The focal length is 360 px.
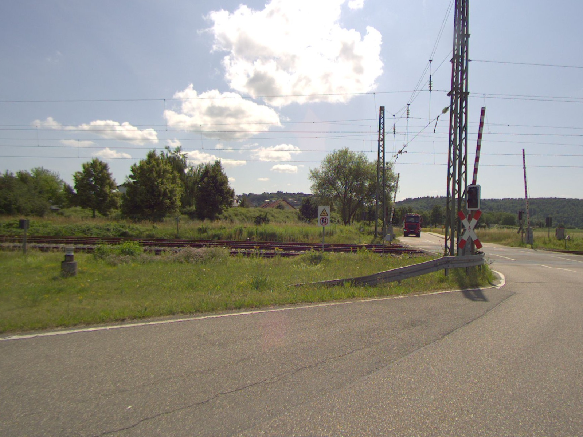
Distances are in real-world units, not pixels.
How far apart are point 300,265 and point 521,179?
24.9 meters

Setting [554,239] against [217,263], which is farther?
[554,239]

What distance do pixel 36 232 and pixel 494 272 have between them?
30.4 m

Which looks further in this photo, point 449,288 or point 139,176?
point 139,176

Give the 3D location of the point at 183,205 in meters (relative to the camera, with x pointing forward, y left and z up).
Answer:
(52.30, 15.53, 1.72)

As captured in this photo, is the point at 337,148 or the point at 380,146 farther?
the point at 337,148

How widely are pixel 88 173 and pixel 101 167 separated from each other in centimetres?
155

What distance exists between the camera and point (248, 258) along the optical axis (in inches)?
573

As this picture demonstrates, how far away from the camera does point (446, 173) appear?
556 inches

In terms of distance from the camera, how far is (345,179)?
5594cm

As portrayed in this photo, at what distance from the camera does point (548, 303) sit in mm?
6866

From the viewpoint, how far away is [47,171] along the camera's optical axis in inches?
2364

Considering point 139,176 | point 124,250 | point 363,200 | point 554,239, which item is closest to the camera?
point 124,250

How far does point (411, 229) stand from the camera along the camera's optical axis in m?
54.7

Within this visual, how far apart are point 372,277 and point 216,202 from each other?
138 feet

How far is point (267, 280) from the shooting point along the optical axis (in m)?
8.44

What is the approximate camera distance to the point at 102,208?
4424 centimetres

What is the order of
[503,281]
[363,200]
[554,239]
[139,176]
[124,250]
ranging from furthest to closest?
1. [363,200]
2. [139,176]
3. [554,239]
4. [124,250]
5. [503,281]

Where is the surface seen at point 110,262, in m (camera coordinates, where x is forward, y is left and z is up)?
(12.85, 6.30, -1.49)

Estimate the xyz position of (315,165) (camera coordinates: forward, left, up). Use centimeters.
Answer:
(5468, -365, 772)

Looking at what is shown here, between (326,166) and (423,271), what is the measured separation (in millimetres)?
45102

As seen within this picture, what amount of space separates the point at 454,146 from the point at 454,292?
811cm

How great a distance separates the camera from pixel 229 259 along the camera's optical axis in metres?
14.1
